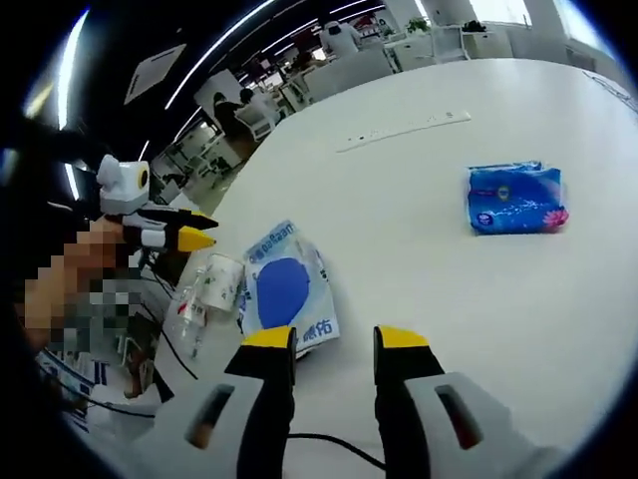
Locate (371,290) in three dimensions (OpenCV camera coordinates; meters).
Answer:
(0.042, 0.060, 0.207)

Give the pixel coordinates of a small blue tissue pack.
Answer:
(516, 198)

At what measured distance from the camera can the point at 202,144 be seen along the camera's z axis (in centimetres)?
443.6

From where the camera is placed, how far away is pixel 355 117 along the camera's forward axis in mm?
521

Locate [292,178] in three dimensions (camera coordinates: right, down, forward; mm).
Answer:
(-85, -121, 456)

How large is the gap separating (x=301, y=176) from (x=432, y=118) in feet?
1.01

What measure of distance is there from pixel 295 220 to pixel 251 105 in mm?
2765

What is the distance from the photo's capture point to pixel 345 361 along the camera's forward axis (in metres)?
0.17

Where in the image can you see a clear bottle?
[189, 311]

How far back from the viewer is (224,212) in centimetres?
55.7

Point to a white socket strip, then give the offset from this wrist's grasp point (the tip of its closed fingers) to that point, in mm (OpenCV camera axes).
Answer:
[404, 130], offset (135, -257, 236)

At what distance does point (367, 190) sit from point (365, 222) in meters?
0.06

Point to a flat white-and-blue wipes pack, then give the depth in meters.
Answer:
(286, 289), 0.235 meters

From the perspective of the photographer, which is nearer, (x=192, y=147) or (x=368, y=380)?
(x=368, y=380)

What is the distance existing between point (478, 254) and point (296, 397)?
23.3cm

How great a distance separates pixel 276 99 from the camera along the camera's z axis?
8.982ft

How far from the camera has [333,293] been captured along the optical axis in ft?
0.75

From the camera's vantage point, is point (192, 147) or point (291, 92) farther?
point (192, 147)

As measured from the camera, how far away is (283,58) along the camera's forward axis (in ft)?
8.97

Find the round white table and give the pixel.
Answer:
(419, 230)

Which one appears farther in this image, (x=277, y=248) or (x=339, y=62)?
(x=339, y=62)

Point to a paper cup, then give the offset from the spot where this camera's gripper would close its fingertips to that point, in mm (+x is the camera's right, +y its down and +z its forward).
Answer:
(219,284), offset (-172, 21, 140)

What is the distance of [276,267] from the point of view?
0.27 m
